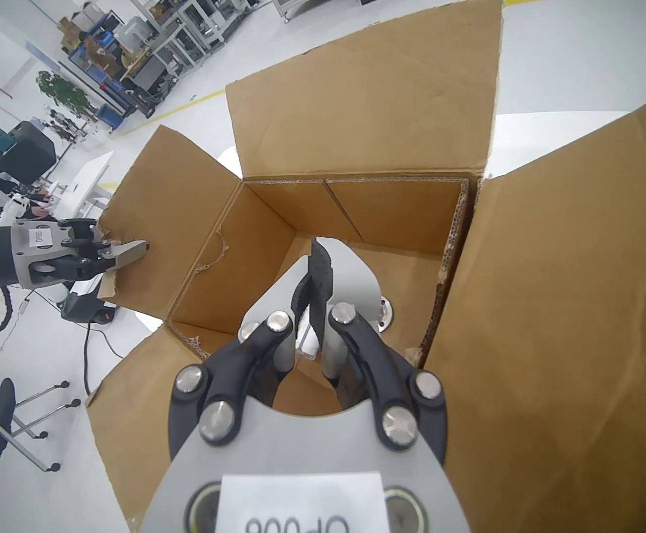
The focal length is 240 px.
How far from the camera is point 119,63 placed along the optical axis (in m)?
3.812

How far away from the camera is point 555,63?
3.333 feet

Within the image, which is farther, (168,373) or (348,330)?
(168,373)

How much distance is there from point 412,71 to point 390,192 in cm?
10.2

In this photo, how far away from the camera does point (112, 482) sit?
0.603 ft

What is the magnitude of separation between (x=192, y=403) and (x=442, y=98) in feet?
0.796

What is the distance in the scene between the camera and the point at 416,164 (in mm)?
208

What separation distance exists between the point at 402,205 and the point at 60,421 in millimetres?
2767

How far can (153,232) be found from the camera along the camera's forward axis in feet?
0.973

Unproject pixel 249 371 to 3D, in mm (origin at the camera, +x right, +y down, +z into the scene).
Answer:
(-19, 33, 68)

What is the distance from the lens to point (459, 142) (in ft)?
0.605

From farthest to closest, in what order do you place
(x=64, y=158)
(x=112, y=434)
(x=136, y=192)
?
(x=64, y=158), (x=136, y=192), (x=112, y=434)

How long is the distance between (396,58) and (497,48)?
7.5 cm

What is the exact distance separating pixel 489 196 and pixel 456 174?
32mm

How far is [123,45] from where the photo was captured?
3598 mm

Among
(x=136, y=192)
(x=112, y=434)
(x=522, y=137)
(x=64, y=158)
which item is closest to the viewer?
(x=112, y=434)

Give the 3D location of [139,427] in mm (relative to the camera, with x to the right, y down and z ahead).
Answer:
(-161, 158, 207)

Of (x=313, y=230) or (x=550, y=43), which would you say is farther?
(x=550, y=43)

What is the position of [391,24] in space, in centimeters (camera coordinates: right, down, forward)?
(6.4, -19.2, 18.9)

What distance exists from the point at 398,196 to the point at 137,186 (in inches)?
11.89

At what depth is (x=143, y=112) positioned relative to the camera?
4.093m

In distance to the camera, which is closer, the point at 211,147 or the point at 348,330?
the point at 348,330

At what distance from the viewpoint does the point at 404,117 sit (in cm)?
20.2
